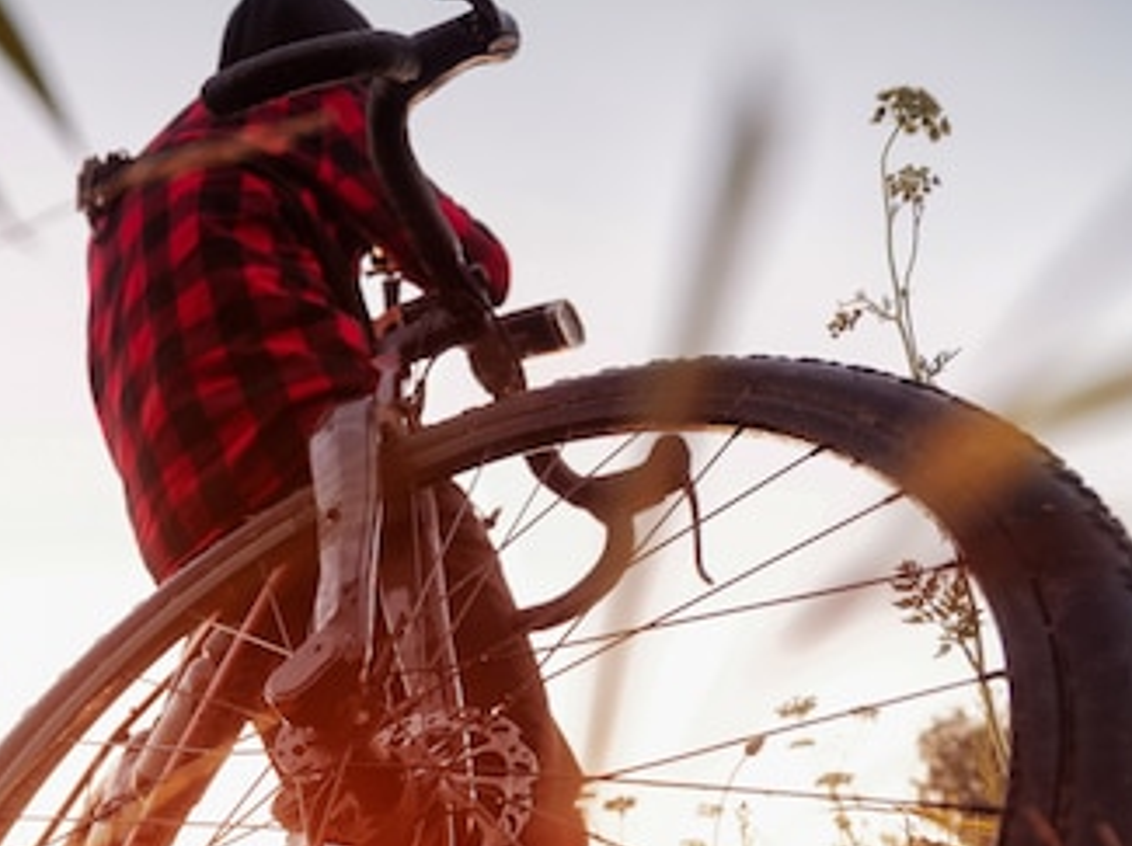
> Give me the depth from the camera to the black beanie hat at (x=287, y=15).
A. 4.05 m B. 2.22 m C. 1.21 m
B. 2.22 m
